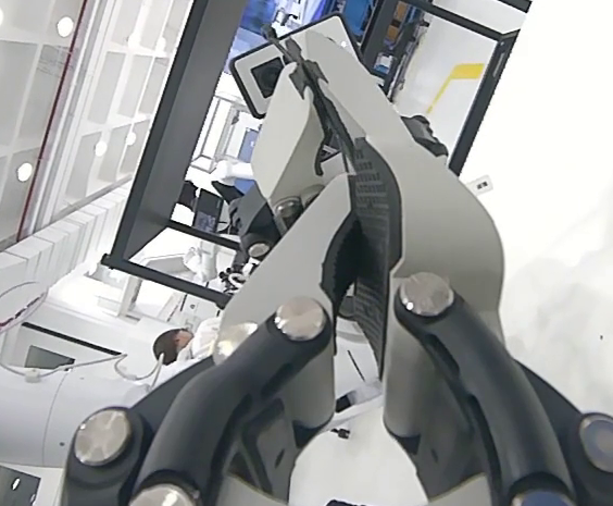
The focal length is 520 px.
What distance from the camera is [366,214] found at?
0.118 m

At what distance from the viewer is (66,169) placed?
5241 mm

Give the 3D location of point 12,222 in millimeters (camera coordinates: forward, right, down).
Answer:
(5152, -2680, -255)

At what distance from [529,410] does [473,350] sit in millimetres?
11

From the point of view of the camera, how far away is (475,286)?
9.4cm

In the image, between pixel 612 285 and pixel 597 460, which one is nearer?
pixel 597 460

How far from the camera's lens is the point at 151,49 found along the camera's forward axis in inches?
216.16

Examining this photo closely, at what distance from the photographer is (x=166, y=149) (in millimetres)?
1027

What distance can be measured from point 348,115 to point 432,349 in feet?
0.245

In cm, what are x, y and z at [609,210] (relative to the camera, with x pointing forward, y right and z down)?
(32.7, 19.4, -2.1)

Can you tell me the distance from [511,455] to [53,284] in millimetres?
5972

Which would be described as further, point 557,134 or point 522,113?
point 522,113

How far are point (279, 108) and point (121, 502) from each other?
11.4 cm

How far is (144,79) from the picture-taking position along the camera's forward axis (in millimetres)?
5628

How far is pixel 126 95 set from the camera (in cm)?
566.0

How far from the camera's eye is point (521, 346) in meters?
0.393

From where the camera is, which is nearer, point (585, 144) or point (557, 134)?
point (585, 144)
